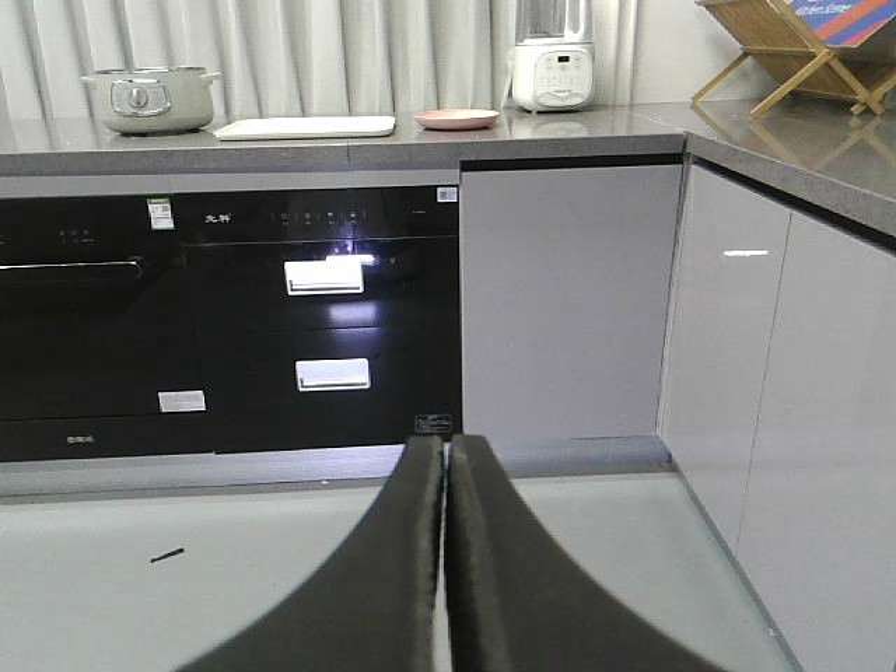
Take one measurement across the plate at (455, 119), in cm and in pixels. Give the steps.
Real size ≈ 17.4 cm
Edge pixels: (416, 119), (494, 119)
Size in pixels = 494 - 416 = 78 px
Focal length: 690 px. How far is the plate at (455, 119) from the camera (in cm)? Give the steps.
Depth = focal length × real size / size in pixels = 690 × 17.4 / 78 = 153.9 cm
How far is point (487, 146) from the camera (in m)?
1.389
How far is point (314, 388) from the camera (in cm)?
159.8
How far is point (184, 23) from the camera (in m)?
1.855
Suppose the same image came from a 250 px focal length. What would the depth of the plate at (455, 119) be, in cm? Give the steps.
Depth = focal length × real size / size in pixels = 250 × 17.4 / 78 = 55.8 cm
